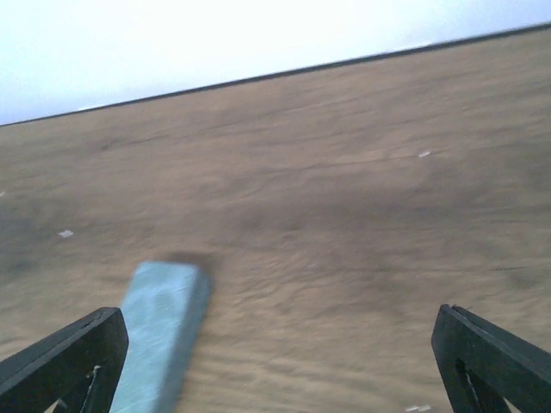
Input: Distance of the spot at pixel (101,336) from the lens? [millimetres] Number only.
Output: 82
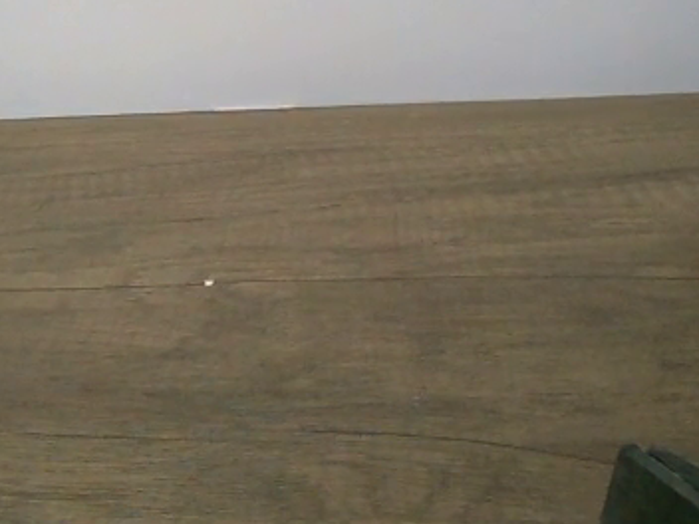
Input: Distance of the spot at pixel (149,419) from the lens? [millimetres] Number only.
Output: 264
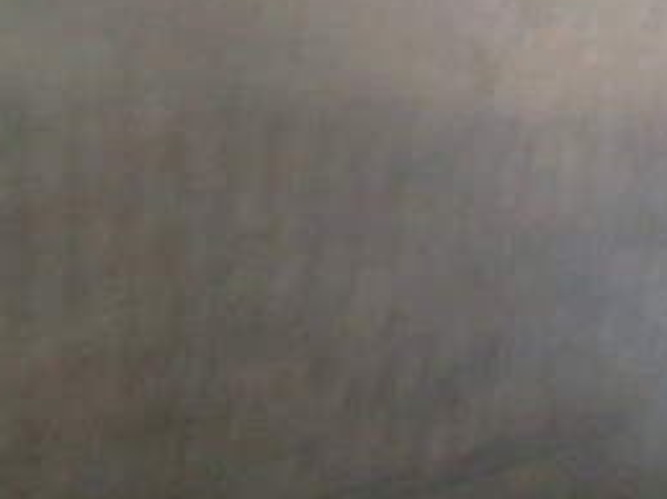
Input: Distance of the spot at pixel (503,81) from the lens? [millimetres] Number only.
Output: 114
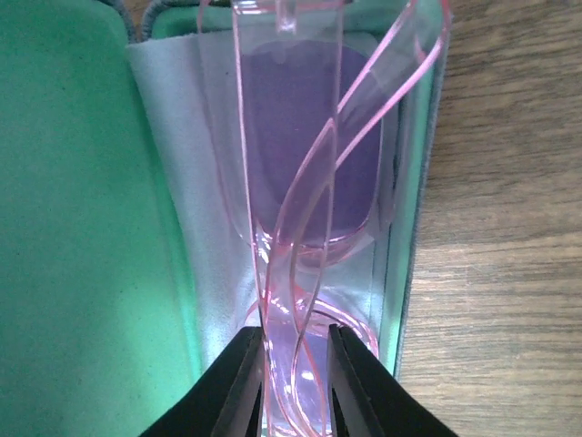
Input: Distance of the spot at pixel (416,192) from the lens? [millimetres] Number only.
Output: 94
